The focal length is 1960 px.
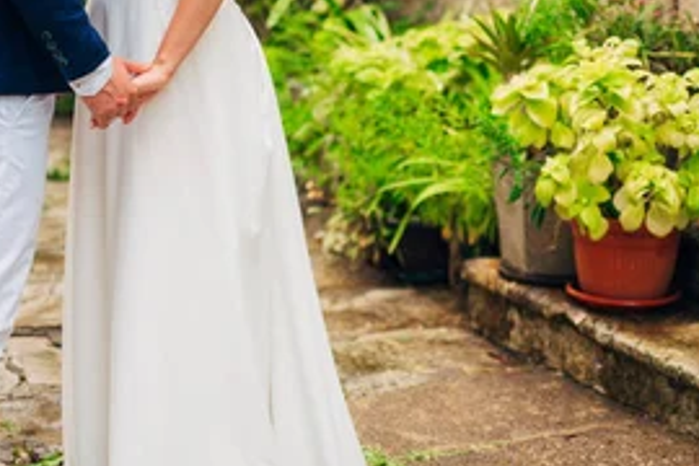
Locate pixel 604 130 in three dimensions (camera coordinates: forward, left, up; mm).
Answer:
(5012, -652, 262)

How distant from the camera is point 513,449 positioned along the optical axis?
472 cm

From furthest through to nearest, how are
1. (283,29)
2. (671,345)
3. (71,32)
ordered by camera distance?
(283,29) → (671,345) → (71,32)

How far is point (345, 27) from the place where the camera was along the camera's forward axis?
280 inches

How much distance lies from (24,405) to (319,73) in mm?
2165

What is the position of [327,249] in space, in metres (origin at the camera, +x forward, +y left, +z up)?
(6.35, 0.07, -0.05)

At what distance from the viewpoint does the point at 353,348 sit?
552 cm

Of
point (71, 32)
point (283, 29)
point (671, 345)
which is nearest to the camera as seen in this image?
point (71, 32)

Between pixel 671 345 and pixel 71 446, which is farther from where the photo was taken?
pixel 671 345

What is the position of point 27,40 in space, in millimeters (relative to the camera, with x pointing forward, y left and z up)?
(3712, 604, 361)

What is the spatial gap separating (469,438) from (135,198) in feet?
4.16

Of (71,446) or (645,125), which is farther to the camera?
(645,125)

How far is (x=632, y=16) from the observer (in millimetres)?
5679

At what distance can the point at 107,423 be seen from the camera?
4.12 metres

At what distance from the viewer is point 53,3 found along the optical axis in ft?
11.8

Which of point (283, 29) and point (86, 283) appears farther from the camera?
point (283, 29)

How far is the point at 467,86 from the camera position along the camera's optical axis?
610 centimetres

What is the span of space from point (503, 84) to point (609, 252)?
75 cm

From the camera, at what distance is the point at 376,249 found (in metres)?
6.23

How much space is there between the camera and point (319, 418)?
411 centimetres

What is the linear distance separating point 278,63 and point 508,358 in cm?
195

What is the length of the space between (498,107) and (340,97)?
1.30 metres

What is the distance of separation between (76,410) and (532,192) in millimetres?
1725
